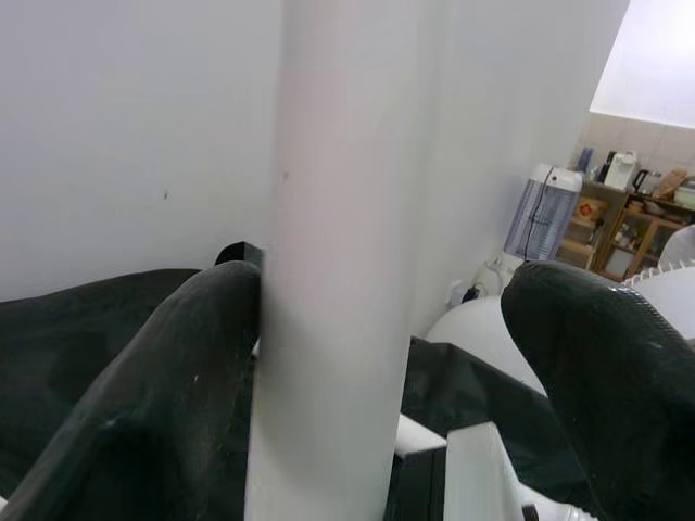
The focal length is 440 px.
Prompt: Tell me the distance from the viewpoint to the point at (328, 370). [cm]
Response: 8cm

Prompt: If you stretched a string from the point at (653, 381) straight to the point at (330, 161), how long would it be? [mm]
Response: 60mm

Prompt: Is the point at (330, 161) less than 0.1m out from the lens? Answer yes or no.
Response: yes

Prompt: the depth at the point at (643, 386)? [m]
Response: 0.06m

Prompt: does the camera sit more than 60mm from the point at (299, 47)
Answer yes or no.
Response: yes

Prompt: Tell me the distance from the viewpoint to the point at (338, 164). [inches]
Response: 3in

